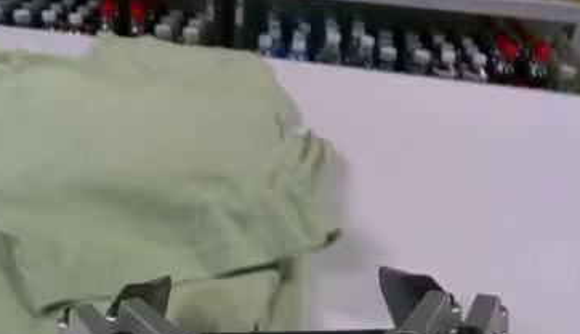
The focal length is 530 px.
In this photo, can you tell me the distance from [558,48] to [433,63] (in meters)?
0.366

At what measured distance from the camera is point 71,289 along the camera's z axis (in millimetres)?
270

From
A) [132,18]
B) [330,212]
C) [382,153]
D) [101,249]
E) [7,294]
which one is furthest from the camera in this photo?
[132,18]

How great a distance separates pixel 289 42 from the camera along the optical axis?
4.509 feet

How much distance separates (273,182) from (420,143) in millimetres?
144

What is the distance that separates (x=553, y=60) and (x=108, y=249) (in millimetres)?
1333

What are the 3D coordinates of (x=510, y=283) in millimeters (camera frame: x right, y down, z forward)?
(129, 68, 316)

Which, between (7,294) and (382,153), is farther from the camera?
(382,153)

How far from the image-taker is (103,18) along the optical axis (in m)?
1.295

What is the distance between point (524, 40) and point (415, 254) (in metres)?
1.238

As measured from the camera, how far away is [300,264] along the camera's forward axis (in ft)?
1.011

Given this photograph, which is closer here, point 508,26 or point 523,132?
point 523,132

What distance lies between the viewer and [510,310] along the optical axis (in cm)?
29.7

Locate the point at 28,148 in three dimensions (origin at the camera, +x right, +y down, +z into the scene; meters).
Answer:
(-0.190, -0.013, 0.376)

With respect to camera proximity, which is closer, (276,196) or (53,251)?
(53,251)

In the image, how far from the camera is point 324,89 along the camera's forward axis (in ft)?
1.685

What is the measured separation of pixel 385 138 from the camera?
1.456 feet

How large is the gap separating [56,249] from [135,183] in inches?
2.93

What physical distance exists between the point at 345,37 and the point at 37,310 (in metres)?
1.229

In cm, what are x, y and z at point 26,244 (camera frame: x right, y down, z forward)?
(-15.0, 4.4, 29.4)

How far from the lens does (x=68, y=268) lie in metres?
0.282

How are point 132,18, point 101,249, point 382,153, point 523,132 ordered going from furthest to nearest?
1. point 132,18
2. point 523,132
3. point 382,153
4. point 101,249

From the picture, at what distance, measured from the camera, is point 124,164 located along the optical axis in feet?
1.217
